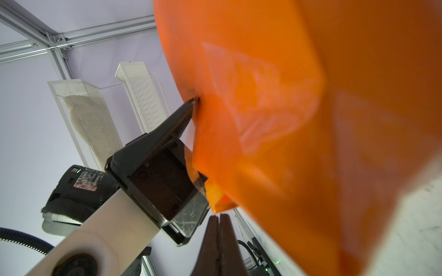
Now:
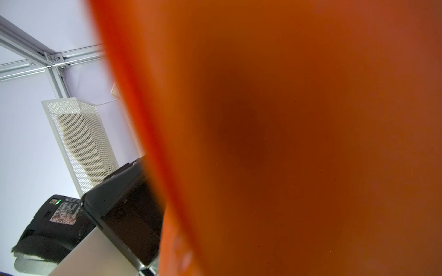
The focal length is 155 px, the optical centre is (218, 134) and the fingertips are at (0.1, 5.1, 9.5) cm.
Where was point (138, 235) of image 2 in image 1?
[160, 195]
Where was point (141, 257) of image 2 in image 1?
[164, 212]
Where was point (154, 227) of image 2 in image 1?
[174, 190]
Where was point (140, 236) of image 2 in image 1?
[162, 196]
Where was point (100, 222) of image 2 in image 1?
[126, 182]
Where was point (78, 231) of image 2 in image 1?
[99, 197]
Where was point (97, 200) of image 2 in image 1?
[123, 161]
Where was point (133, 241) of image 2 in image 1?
[156, 199]
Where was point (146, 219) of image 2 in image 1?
[166, 183]
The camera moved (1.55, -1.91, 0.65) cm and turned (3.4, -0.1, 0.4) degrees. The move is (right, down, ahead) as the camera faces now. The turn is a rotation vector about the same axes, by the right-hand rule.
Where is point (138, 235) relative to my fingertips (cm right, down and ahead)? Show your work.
Match in image 1: (160, 195)
Lens distortion: small
Corrected for the turn = (160, 195) rotated by (-3.4, 0.1, -0.4) degrees = (159, 206)
Shift in y = 206 - 235 = -29 px
Pixels from centre = 206 - 134 = 72 px
Depth = (focal length · move down - pixels from centre · move ahead) / shift = (155 · (-1.91) - 72 · 0.65) / (-29) = (-296.05 - 46.8) / (-29) = -342.85 / (-29) = 11.8 cm
Right of the camera ≈ -6.1 cm
Down from the camera ≈ 7.2 cm
From the fingertips = (right, down, depth) - fingertips = (-6.1, 7.2, 11.8) - (0.1, 5.1, 9.5) = (-6.2, 2.1, 2.3) cm
Between the fingers? no
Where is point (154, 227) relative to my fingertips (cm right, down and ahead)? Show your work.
Match in image 1: (174, 190)
Lens distortion: small
Corrected for the turn = (174, 190) rotated by (-3.4, 0.1, -0.4) degrees = (174, 201)
Shift in y = 201 - 227 = -26 px
Pixels from centre = 201 - 134 = 67 px
Depth = (focal length · move down - pixels from centre · move ahead) / shift = (155 · (-1.91) - 67 · 0.65) / (-26) = (-296.05 - 43.55) / (-26) = -339.6 / (-26) = 13.1 cm
Right of the camera ≈ -5.4 cm
Down from the camera ≈ 7.3 cm
From the fingertips = (right, down, depth) - fingertips = (-5.4, 7.3, 13.1) - (0.1, 5.1, 9.5) = (-5.5, 2.2, 3.6) cm
Between the fingers? no
